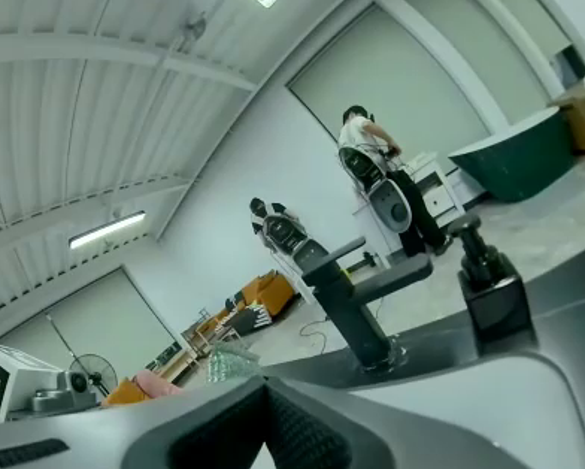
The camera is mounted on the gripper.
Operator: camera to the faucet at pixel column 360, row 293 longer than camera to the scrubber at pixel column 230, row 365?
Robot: Yes
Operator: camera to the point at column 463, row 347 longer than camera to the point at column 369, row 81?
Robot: No
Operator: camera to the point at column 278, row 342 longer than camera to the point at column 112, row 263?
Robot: No
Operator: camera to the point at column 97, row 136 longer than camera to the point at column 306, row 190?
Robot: No
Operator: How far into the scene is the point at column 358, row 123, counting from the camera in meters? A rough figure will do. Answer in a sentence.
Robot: The camera sees the point at column 358, row 123 at a depth of 1.8 meters.
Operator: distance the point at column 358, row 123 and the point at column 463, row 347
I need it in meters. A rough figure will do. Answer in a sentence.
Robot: The 3D distance between the point at column 358, row 123 and the point at column 463, row 347 comes to 1.9 meters.
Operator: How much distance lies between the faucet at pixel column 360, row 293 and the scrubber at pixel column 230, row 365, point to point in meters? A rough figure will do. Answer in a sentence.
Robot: Measured point to point, the faucet at pixel column 360, row 293 and the scrubber at pixel column 230, row 365 are 0.2 meters apart.
